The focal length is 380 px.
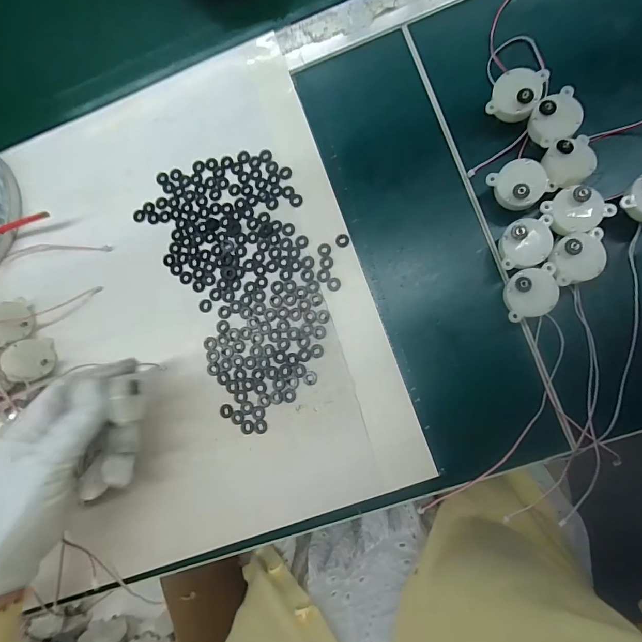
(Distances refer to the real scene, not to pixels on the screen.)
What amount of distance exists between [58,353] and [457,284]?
0.331 m

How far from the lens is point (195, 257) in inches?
12.64

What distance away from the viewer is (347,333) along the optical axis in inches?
11.43

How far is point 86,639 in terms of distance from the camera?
0.455 meters

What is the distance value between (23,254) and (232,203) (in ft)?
0.620

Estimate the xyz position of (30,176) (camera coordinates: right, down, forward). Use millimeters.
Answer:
(-257, -129, 360)

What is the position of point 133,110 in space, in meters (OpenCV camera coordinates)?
(-0.161, -0.182, 0.343)

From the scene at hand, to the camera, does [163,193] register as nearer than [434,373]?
No

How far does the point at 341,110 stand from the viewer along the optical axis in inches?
12.10

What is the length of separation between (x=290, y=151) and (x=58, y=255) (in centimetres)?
21.6

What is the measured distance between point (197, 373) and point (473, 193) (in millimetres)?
254

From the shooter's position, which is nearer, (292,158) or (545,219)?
(545,219)

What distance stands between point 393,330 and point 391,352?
1.7cm

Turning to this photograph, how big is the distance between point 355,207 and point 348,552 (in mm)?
266

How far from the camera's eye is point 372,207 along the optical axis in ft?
0.967

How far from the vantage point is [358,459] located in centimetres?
27.9

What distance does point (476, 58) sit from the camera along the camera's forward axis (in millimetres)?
285

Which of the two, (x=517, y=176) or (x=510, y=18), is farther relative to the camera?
(x=510, y=18)

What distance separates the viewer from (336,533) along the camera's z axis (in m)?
0.326

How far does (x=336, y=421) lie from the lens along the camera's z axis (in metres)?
0.286

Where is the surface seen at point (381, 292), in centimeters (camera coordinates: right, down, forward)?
(4.6, -2.1, 28.9)
